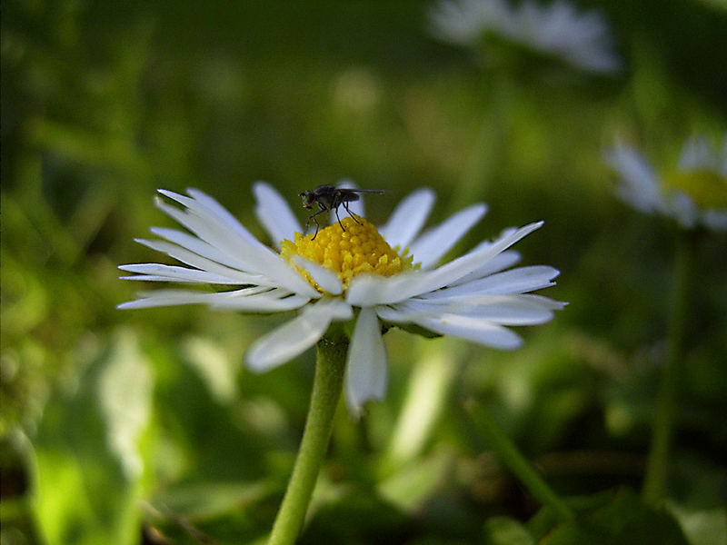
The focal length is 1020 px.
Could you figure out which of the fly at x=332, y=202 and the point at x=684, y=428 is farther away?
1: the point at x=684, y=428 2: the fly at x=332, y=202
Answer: 1
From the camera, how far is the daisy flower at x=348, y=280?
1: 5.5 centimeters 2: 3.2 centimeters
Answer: 1
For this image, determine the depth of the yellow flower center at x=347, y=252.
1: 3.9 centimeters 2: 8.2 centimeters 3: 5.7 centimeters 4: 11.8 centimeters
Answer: 3
